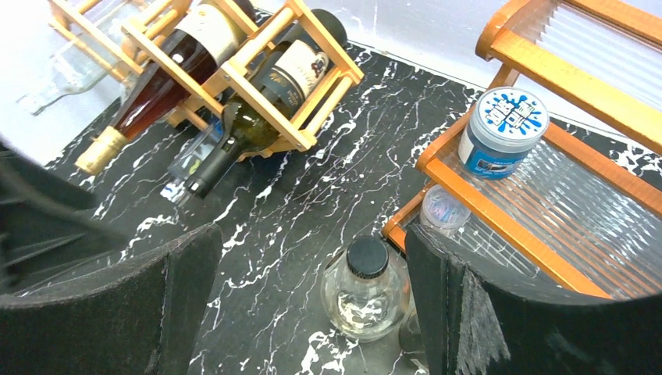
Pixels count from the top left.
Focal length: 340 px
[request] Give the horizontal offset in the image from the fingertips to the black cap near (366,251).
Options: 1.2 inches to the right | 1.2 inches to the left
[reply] 1.2 inches to the right
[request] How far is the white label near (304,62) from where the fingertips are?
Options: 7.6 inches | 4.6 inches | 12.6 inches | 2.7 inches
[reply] 12.6 inches
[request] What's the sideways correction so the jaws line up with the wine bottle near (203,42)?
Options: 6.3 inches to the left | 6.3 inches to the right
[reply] 6.3 inches to the left
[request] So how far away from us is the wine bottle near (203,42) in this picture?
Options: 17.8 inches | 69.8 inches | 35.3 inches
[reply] 17.8 inches
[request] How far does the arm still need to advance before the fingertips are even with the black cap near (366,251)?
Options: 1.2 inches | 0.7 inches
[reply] 1.2 inches
